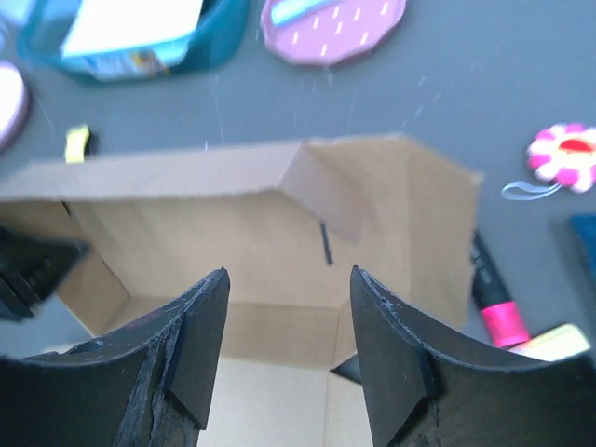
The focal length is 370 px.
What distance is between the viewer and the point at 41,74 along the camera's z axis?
24.92 inches

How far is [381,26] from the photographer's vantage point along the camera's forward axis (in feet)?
1.486

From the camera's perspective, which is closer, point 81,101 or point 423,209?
point 423,209

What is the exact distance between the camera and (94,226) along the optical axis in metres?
0.352

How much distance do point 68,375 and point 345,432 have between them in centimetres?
31.3

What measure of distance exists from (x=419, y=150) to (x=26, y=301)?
31.2cm

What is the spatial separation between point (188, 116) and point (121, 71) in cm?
12.7

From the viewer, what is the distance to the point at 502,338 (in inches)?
11.79

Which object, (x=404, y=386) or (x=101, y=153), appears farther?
(x=101, y=153)

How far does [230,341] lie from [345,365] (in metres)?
0.119

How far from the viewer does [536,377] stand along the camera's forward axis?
41 mm

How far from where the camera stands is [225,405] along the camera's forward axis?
344 mm

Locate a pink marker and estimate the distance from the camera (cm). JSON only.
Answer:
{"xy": [494, 303], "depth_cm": 30.8}

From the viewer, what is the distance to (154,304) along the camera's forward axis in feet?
1.355

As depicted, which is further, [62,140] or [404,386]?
[62,140]

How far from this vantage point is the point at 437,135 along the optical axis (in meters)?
0.392

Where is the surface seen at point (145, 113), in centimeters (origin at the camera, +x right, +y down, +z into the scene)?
(-22.2, -16.6, 52.9)

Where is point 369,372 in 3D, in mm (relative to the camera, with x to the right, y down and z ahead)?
(22, 45, 112)
